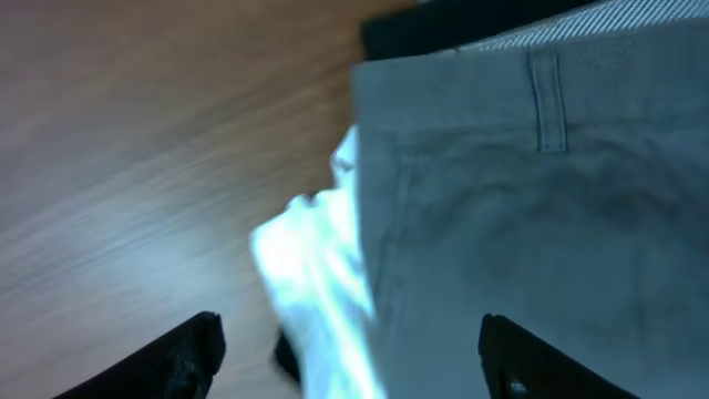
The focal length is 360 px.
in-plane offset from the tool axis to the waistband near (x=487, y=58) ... right 65 mm, up 61 mm
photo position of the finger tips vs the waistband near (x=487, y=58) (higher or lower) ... lower
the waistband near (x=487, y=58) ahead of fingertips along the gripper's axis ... 114 mm
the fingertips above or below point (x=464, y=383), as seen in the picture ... above
